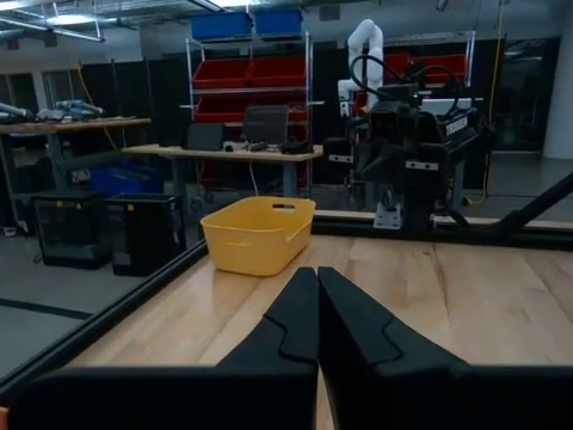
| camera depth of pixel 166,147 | 3333 millimeters |
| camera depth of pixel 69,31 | 4637 millimeters |
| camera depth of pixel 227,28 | 3607 millimeters |
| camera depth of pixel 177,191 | 3508 millimeters |
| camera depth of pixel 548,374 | 35 millimeters |
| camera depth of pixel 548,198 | 657 millimeters |
